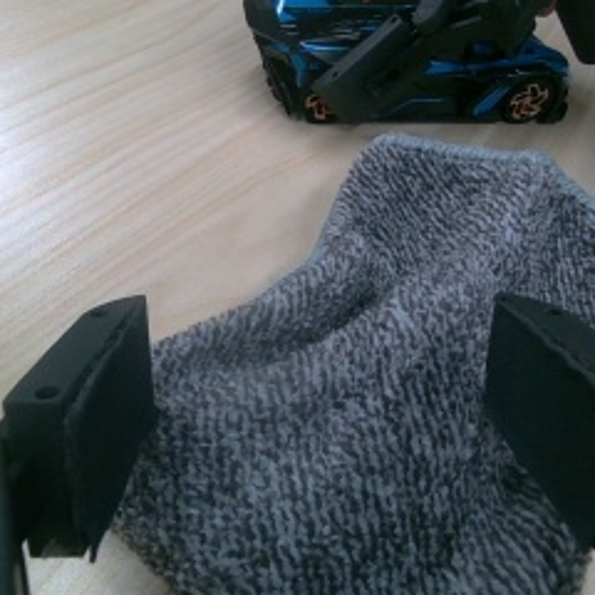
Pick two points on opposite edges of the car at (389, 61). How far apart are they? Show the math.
Physical span ≈ 13.1 cm
Edge pixels: (264, 61), (566, 61)
Span in pixels = 566 - 264 = 302 px
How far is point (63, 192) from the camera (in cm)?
19.0
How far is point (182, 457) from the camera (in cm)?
10.0
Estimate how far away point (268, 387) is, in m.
0.12
